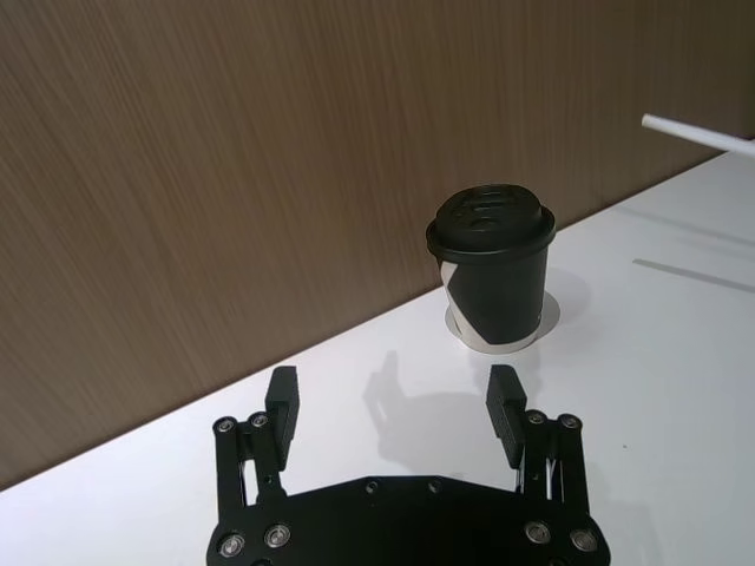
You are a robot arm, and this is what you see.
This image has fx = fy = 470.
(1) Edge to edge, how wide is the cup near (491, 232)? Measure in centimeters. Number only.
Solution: 7.4
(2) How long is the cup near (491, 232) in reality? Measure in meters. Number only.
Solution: 0.125
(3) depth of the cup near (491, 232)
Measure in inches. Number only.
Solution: 11.6
